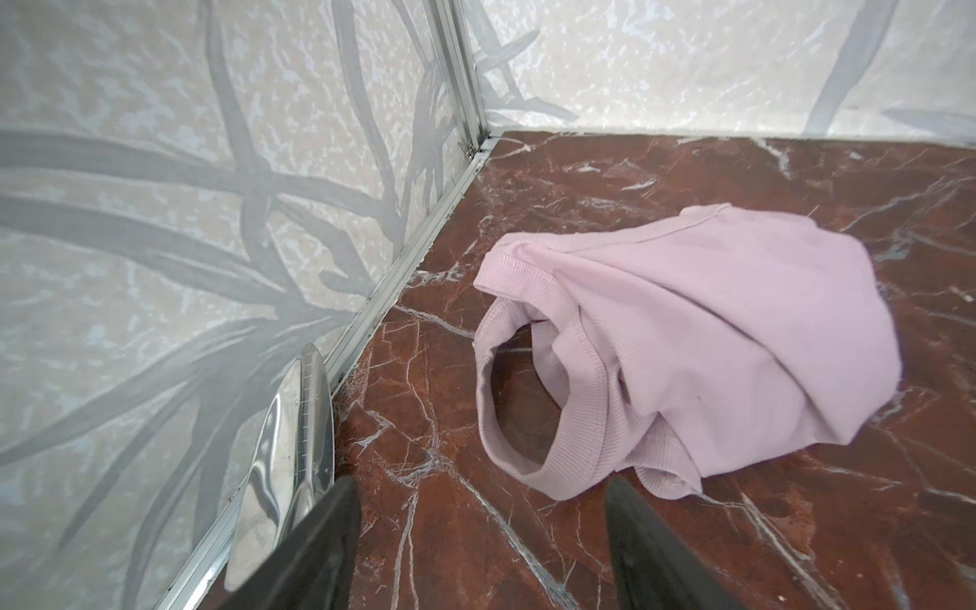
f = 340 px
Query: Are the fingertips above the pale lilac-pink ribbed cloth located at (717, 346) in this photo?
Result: No.
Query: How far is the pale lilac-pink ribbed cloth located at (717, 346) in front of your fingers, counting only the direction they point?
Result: 79 millimetres.
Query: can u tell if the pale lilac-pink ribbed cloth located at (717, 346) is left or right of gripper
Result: Right.
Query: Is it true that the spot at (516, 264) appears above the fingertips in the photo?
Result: Yes.
